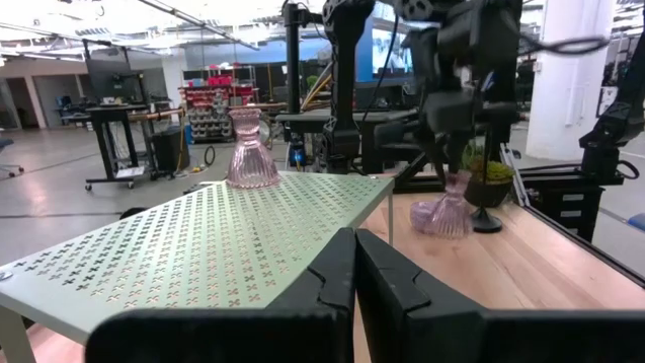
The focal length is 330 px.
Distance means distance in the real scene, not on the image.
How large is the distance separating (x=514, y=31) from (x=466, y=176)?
19.6 cm

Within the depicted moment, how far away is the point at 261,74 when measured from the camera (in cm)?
376.2

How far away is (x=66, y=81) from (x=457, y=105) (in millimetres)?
4945

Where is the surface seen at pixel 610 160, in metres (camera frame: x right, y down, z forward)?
(0.650, -0.047, 0.728)

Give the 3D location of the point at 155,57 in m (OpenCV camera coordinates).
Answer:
(-1.931, -1.433, 3.779)

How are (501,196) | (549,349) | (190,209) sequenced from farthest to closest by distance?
(501,196)
(190,209)
(549,349)

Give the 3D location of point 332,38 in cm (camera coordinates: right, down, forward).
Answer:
(2.0, -28.5, 65.1)

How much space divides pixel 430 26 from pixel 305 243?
0.343 m

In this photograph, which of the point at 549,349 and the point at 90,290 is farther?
the point at 90,290

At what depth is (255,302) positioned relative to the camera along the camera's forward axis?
0.191 metres

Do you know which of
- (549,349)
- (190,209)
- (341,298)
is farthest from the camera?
(190,209)

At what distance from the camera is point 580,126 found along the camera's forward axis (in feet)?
9.878

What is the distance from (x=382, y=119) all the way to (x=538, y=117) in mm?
2861

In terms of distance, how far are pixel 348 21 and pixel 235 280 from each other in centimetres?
57.2

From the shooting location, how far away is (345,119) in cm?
70.5

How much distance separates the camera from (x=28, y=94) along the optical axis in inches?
155.27

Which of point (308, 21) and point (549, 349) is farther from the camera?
point (308, 21)

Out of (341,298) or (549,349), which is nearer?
(549,349)

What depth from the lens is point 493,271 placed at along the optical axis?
43.9 centimetres

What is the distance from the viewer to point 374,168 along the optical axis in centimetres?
105.4

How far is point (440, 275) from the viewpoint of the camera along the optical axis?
0.437m

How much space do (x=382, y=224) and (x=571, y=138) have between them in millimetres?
3316

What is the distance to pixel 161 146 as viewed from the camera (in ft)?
9.530
